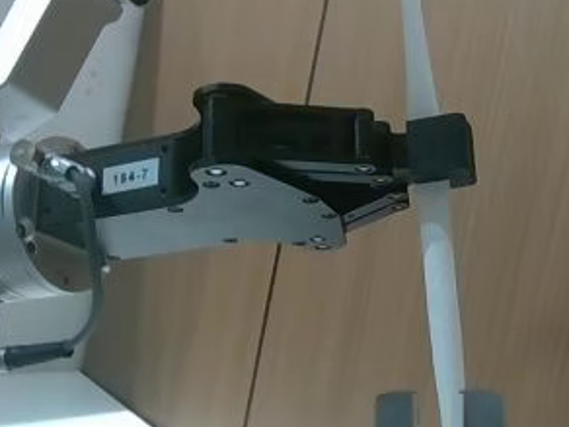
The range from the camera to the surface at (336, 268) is 26.7 inches.
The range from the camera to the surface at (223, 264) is 31.9 inches.
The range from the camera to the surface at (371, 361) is 25.1 inches.
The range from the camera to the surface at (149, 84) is 37.6 inches.
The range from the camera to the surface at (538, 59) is 20.9 inches.
